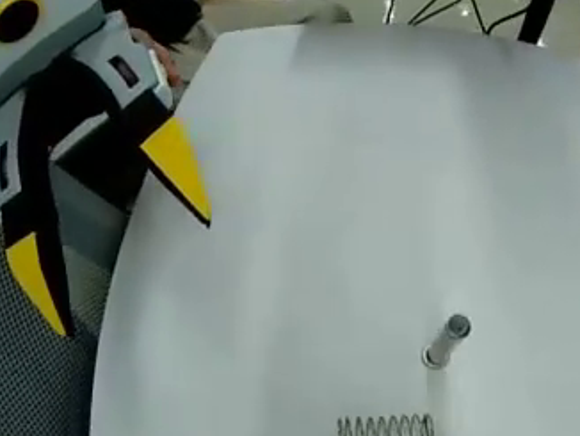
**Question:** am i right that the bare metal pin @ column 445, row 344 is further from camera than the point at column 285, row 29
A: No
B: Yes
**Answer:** A

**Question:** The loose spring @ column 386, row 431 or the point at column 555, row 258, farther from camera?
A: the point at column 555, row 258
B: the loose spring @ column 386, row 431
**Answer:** A

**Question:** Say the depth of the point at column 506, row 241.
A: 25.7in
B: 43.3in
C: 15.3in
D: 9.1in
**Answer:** D

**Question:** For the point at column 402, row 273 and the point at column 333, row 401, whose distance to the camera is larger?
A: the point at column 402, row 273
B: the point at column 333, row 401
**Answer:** A

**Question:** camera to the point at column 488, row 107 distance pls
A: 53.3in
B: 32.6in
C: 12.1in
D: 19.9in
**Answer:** C

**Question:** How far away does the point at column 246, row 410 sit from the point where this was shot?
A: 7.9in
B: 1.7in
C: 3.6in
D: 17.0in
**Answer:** A

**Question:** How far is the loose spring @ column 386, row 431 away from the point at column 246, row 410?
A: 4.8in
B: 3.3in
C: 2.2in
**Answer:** B

